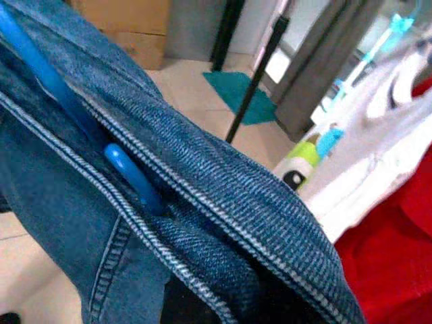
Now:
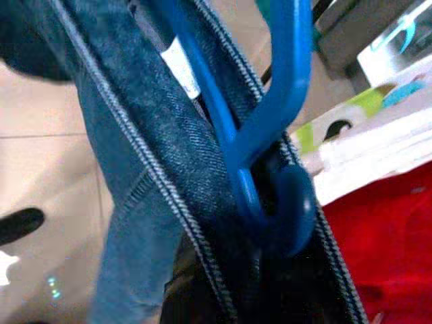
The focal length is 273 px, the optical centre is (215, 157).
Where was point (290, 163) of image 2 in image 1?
moved
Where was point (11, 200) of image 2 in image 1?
out of view
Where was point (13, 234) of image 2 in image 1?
out of view
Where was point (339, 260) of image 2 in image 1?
on the gripper
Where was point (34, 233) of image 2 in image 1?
out of view
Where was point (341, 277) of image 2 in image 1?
on the gripper
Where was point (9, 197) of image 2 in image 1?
out of view
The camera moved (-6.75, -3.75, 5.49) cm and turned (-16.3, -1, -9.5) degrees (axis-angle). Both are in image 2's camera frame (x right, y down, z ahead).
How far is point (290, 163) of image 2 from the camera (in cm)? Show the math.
Match in image 1: it moved, so can't triangulate
Depth ≈ 6.6 cm
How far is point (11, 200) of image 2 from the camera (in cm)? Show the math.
Match in image 1: out of view, so can't triangulate
Depth ≈ 68.4 cm
